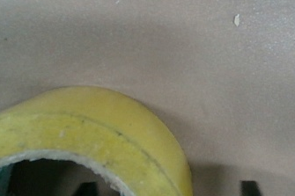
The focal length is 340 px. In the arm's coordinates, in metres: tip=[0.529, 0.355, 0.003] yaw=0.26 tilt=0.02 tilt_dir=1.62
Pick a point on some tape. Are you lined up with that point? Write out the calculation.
Tape: pixel (98, 144)
Going straight down, the gripper lands at: (169, 195)
Offset right in the image ≈ -0.020 m
Offset up in the image ≈ 0.042 m
Image right, in the arm's axes = (cos(yaw), sin(yaw)) = (cos(0.26), sin(0.26)) = (0.966, 0.257)
Image up, in the arm's axes = (-sin(yaw), cos(yaw)) = (-0.257, 0.966)
Move = offset right * image right + offset up * image up = -0.020 * (0.966, 0.257) + 0.042 * (-0.257, 0.966) = (-0.030, 0.035) m
New position = tip + move = (0.529, 0.355) + (-0.030, 0.035) = (0.499, 0.390) m
Distance to move = sqrt((-0.030)^2 + 0.035^2) = 0.046 m
Lined up (within 0.02 m)? 0.046 >= 0.02, so no
